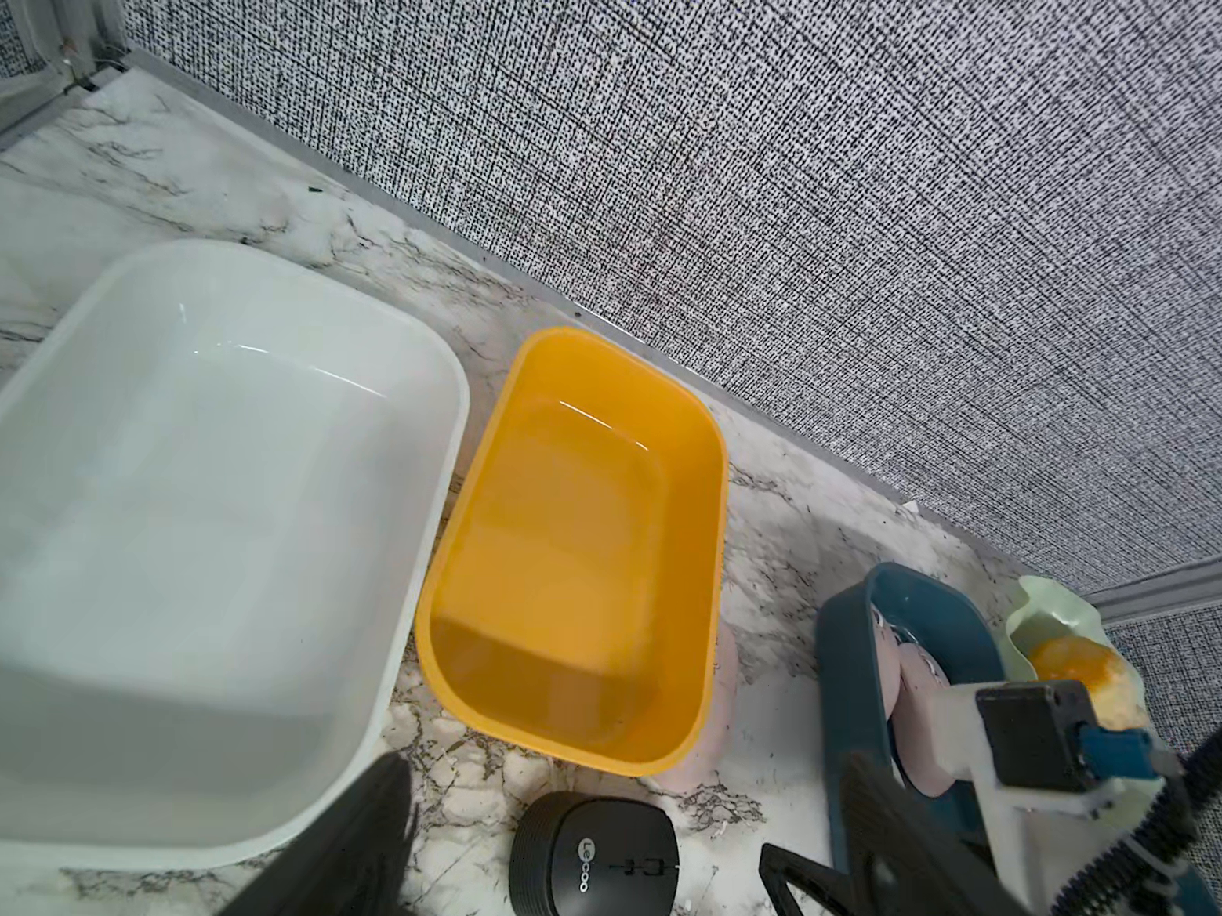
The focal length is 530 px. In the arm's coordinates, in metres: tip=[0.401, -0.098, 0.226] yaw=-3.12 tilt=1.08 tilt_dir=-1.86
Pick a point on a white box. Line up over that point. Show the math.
White box: pixel (172, 531)
Spot straight below the gripper: (400, 796)
Gap right in the image ≈ -0.125 m
Gap up in the image ≈ 0.104 m
Image right, in the arm's axes = (cos(yaw), sin(yaw)) = (cos(-3.12), sin(-3.12)) = (-1.000, -0.022)
Image up, in the arm's axes = (-sin(yaw), cos(yaw)) = (0.022, -1.000)
Move = gap right × image right + gap up × image up = -0.125 × (-1.000, -0.022) + 0.104 × (0.022, -1.000) = (0.127, -0.101) m
New position = tip + move = (0.401, -0.098) + (0.127, -0.101) = (0.528, -0.199) m
Length of the move = √(0.127² + (-0.101)²) = 0.162 m
Lined up before moving (within 0.02 m)? 0.162 ≥ 0.02, so no
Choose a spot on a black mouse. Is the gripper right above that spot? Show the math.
Black mouse: pixel (590, 863)
Spot straight below the gripper: (400, 796)
Gap right in the image ≈ 0.088 m
Gap up in the image ≈ -0.027 m
Image right, in the arm's axes = (cos(yaw), sin(yaw)) = (cos(-3.12), sin(-3.12)) = (-1.000, -0.022)
Image up, in the arm's axes = (-sin(yaw), cos(yaw)) = (0.022, -1.000)
Move = gap right × image right + gap up × image up = 0.088 × (-1.000, -0.022) + (-0.027) × (0.022, -1.000) = (-0.089, 0.025) m
New position = tip + move = (0.401, -0.098) + (-0.089, 0.025) = (0.312, -0.073) m
Length of the move = √((-0.089)² + 0.025²) = 0.092 m
Lined up (within 0.02 m)? 0.092 ≥ 0.02, so no
